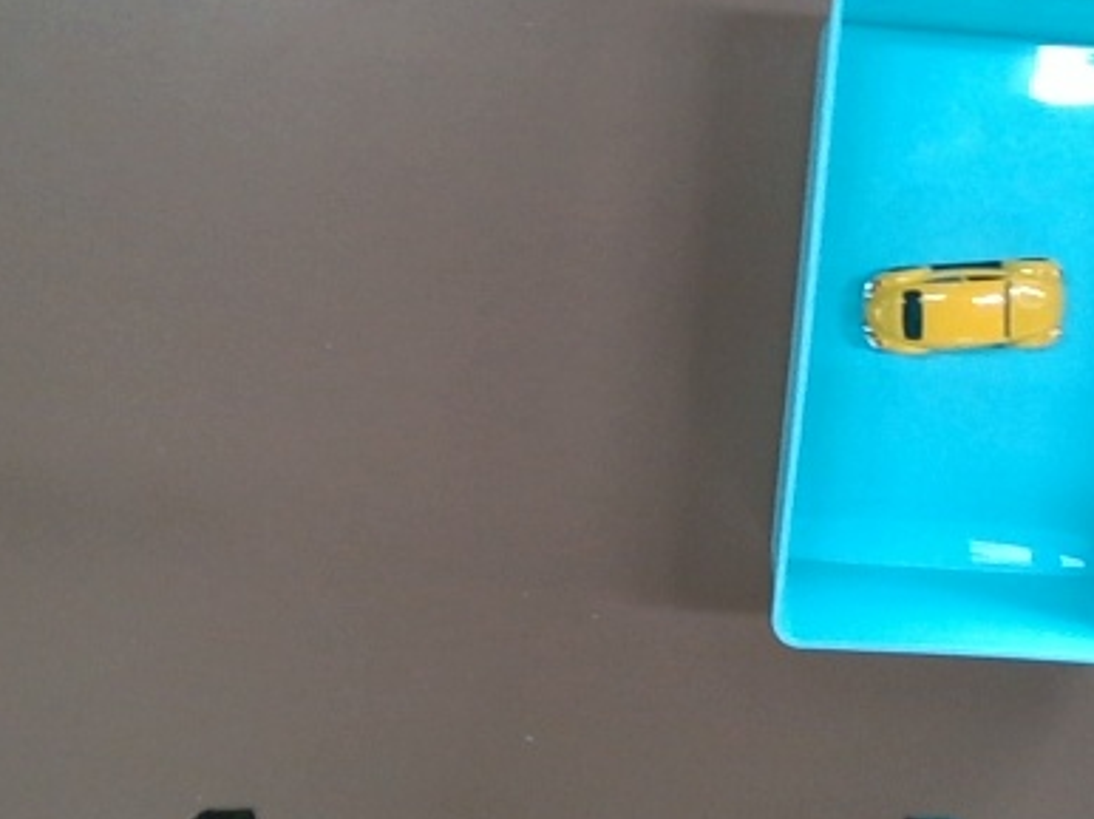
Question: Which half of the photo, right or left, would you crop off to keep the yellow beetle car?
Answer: left

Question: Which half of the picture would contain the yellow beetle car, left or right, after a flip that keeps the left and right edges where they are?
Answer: right

